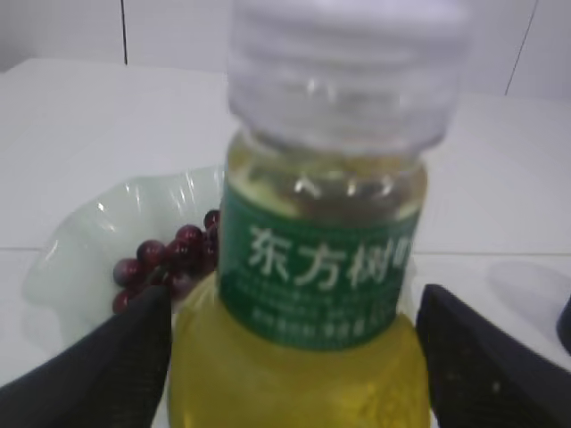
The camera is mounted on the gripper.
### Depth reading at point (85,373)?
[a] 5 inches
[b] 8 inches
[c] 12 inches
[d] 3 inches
[d]

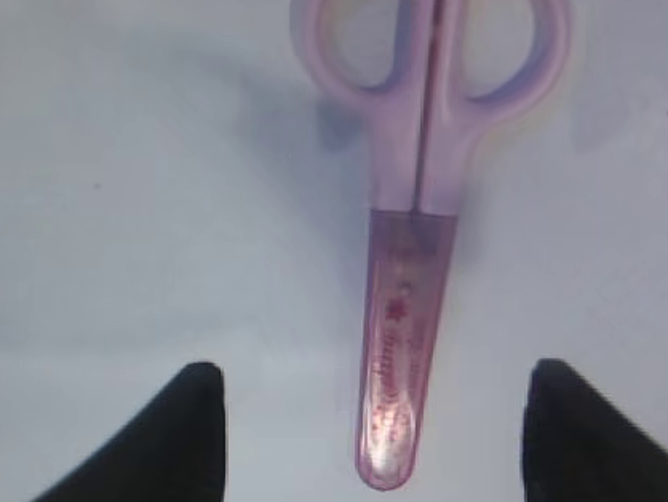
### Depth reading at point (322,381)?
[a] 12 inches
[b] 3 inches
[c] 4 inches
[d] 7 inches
[d]

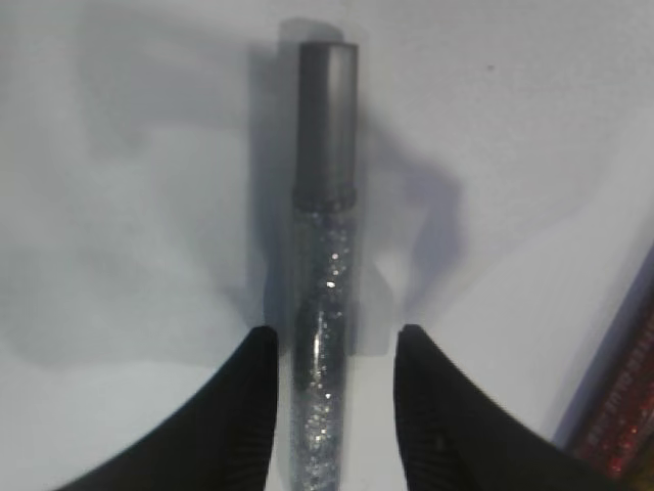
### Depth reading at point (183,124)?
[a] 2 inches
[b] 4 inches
[b]

